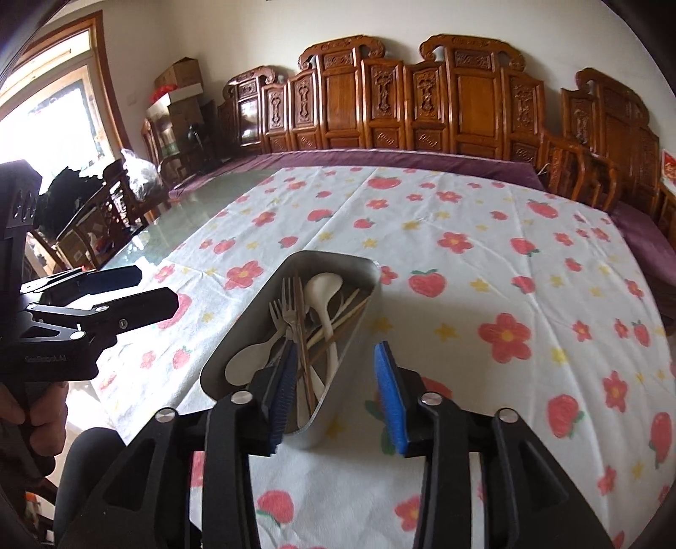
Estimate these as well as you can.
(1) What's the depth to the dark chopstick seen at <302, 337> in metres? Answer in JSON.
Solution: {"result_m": 0.278}
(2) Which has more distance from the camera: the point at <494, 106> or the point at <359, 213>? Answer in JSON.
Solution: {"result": "point at <494, 106>"}
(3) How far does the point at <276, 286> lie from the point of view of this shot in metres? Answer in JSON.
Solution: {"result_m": 0.307}
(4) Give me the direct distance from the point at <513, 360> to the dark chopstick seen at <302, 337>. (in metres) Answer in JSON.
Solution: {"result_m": 0.235}
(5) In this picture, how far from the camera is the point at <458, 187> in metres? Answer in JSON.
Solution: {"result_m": 0.522}
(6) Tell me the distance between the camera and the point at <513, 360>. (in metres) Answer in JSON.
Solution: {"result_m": 0.223}
